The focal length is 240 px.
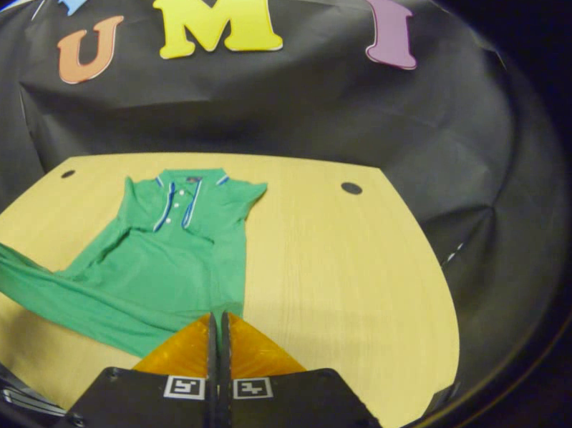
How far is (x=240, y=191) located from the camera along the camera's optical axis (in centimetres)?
45.0

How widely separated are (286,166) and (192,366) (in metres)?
0.557

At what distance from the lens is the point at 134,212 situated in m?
0.353

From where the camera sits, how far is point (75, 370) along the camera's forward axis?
11.6cm

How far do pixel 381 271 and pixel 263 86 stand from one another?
1.695 ft

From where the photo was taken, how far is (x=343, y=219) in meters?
0.427

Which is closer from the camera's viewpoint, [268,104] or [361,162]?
[268,104]

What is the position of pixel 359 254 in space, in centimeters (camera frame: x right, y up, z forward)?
(12.0, -6.7, 35.7)

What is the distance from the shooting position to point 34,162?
528mm

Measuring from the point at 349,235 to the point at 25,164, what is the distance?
45.62 inches

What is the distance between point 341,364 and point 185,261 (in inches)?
9.92

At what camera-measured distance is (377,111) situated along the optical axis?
0.529m

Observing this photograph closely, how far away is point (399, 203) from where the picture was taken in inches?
20.03

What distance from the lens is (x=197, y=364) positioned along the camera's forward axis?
76mm

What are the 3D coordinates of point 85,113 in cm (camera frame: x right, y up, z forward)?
(-63.6, 43.4, 51.8)

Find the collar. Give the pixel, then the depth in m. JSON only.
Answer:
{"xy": [185, 192], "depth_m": 0.430}

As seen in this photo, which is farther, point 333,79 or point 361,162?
point 361,162

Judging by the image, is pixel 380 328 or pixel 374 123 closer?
pixel 380 328
